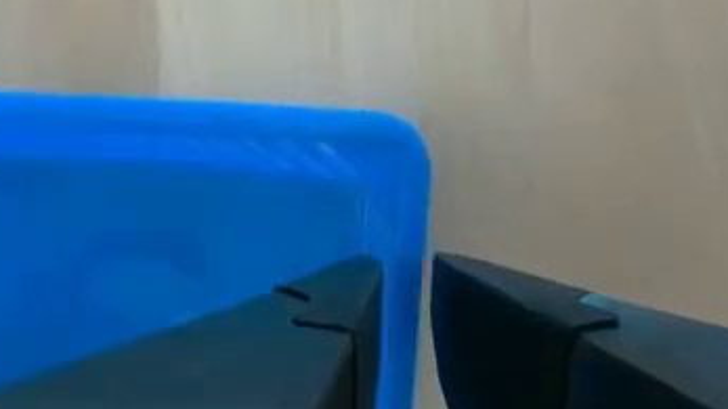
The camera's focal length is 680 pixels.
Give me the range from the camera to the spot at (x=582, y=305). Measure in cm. 6.6
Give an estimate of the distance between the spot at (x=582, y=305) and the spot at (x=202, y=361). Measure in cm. 3.7
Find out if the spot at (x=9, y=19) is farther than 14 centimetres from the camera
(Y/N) Y.
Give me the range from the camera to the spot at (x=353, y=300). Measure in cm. 7.0
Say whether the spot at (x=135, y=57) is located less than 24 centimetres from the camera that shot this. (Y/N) Y.
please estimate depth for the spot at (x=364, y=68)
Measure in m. 0.170
